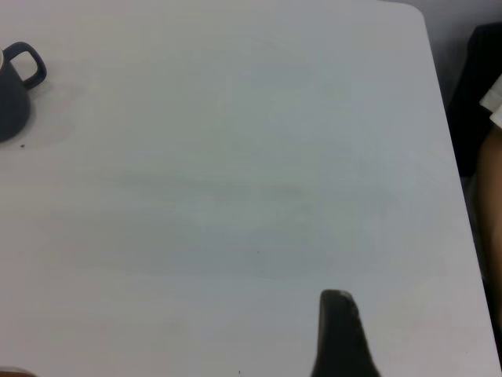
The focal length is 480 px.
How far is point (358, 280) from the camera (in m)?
0.491
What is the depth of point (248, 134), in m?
0.579
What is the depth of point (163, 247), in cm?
49.7
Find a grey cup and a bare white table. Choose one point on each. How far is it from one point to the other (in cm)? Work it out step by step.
Grey cup: pixel (12, 94), depth ≈ 51.8 cm
Bare white table: pixel (235, 197), depth ≈ 53.2 cm
Gap in the image plane ≈ 26.4 cm
Depth gap = 53.2 - 51.8 = 1.4 cm
Distance = √(gap in the image plane² + depth gap²) = √(26.4² + 1.4²) = 26.4 cm
